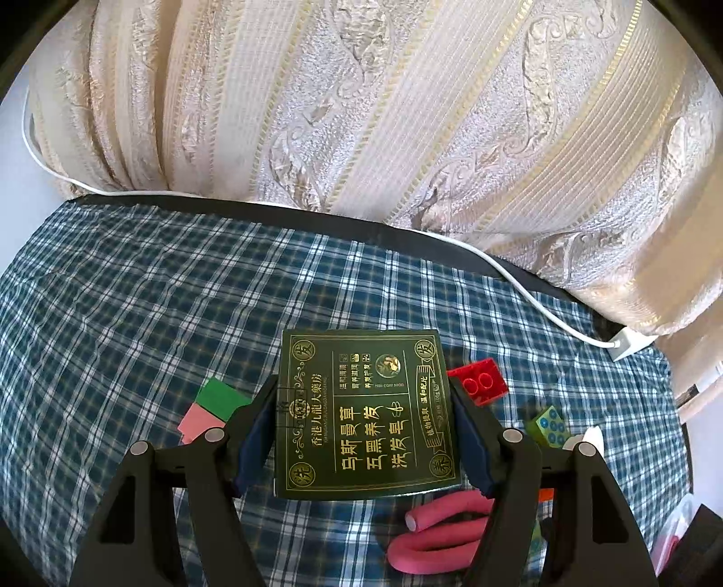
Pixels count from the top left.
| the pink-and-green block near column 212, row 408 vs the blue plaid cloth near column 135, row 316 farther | the blue plaid cloth |
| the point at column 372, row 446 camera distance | 3.3 in |
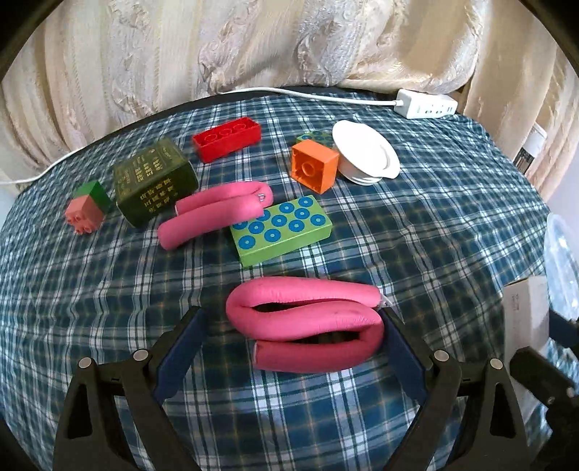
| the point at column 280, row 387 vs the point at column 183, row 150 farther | the point at column 183, row 150 |
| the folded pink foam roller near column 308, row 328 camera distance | 3.7 in |
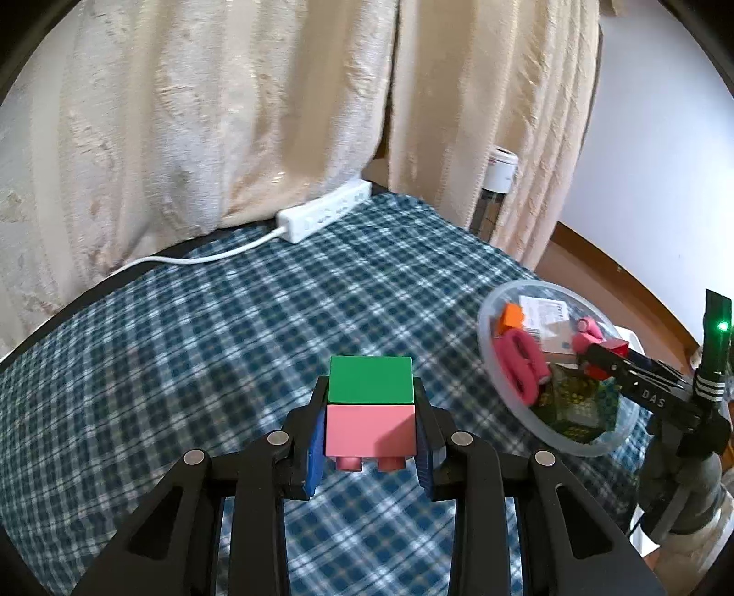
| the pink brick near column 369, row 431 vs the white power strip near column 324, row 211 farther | the white power strip |
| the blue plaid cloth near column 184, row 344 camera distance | 9.7 in |
